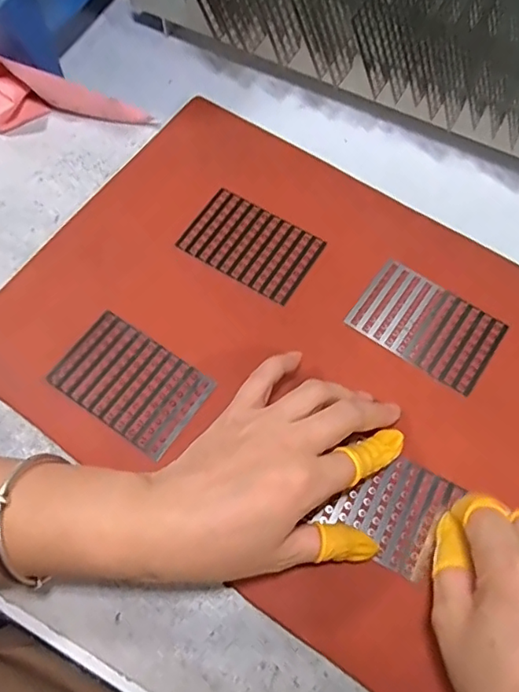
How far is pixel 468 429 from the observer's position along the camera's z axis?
390 millimetres

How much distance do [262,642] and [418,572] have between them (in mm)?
87

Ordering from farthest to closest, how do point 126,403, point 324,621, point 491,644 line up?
point 126,403
point 324,621
point 491,644

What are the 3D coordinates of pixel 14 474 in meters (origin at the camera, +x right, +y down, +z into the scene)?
(-0.114, 0.060, 0.254)

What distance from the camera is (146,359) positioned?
1.078 ft

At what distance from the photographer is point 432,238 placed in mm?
376

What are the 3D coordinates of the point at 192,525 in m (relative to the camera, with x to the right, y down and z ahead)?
(-0.029, 0.079, 0.240)

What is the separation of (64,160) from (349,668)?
0.370 meters

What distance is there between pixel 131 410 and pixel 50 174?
0.646ft

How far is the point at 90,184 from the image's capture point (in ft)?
1.300

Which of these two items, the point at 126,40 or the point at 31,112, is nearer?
the point at 31,112

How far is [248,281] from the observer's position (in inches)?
13.84

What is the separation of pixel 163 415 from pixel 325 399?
95 mm

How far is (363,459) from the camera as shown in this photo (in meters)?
0.276

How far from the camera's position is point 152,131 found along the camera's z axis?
0.410 meters

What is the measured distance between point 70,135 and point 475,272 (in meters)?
0.313

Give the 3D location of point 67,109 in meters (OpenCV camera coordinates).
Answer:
(-0.147, -0.181, 0.419)

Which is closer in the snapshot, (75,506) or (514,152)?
(75,506)

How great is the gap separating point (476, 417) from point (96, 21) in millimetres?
444

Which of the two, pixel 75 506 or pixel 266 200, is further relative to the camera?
pixel 266 200

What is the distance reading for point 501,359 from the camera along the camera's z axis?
38.7 centimetres

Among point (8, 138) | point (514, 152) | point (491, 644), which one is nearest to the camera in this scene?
point (491, 644)

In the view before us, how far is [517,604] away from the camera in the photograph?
0.693ft
